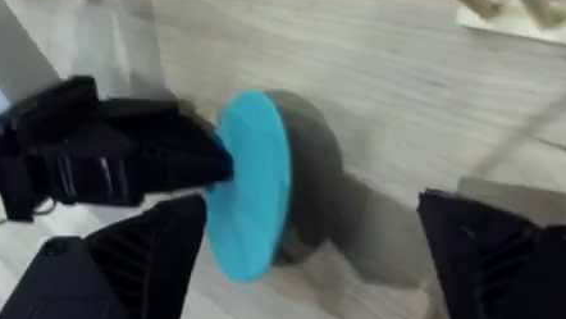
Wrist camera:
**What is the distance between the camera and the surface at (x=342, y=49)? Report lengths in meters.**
around 0.268 m

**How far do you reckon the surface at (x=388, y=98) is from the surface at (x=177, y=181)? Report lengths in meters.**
around 0.137 m

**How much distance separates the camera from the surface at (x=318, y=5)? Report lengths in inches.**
around 10.9 in

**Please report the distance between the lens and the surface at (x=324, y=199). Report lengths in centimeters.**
around 28.0 cm

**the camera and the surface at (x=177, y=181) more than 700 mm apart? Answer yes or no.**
no

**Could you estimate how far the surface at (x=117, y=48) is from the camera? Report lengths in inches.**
around 15.9 in

